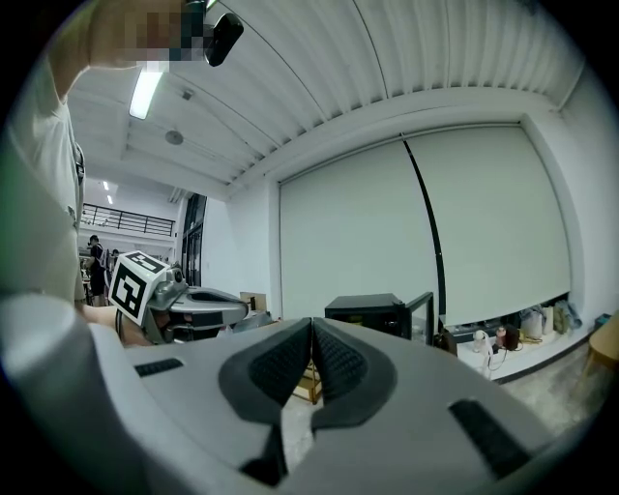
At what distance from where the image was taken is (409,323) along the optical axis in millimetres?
519

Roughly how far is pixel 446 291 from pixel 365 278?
76.2cm

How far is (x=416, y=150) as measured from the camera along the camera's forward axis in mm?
1198

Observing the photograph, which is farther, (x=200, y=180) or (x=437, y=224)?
(x=200, y=180)

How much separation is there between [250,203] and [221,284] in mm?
1582

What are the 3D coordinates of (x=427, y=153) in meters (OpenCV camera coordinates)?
(1.190, -0.984, 1.139)

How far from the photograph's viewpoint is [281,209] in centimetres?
205.3

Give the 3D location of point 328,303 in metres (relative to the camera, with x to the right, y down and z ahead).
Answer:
(0.170, 0.613, 1.544)

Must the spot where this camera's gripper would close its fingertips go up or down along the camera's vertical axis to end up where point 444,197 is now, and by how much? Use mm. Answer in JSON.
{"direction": "up", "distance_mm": 515}

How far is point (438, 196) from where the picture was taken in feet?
3.545

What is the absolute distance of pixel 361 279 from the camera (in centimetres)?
140.2

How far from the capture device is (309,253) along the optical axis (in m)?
1.728

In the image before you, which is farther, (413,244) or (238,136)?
(238,136)

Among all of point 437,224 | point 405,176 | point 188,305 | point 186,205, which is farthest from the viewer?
point 186,205

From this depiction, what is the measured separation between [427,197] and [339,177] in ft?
3.233

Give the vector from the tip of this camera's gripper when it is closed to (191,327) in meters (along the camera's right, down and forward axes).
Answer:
(-0.148, 0.049, 0.034)

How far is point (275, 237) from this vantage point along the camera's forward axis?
6.371 feet

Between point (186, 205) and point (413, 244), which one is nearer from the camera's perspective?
point (413, 244)

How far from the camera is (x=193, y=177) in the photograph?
75.39 inches

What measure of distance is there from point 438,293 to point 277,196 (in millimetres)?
2274

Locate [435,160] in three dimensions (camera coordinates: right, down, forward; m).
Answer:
(1.243, -0.876, 1.092)

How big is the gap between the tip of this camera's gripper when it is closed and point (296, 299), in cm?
176.1

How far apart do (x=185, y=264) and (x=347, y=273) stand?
6008 millimetres

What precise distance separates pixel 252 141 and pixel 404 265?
91.91 inches

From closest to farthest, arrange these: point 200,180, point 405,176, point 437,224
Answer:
point 437,224
point 405,176
point 200,180

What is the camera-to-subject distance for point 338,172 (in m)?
1.659

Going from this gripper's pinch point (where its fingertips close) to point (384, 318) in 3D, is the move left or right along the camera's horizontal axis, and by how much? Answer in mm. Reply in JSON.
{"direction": "right", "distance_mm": 375}
